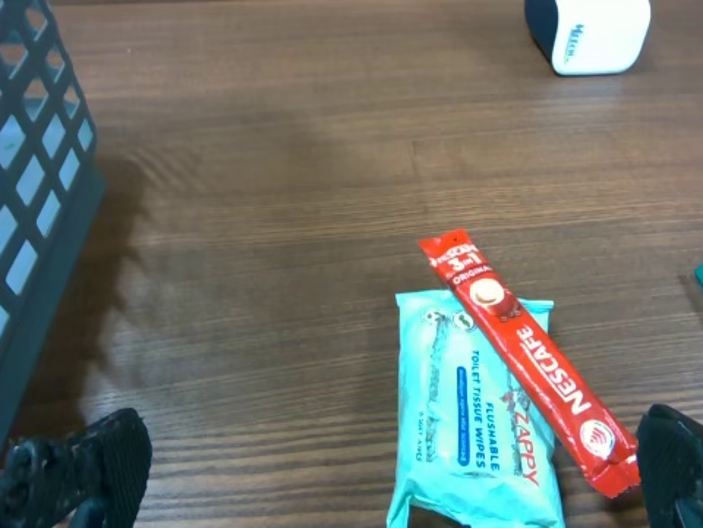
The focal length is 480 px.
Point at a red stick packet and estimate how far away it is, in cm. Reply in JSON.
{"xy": [601, 445], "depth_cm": 19.8}
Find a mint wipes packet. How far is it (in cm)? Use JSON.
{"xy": [476, 475], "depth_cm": 18.8}
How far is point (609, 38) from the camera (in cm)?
42.9
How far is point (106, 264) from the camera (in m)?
0.29
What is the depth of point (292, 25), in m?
0.50
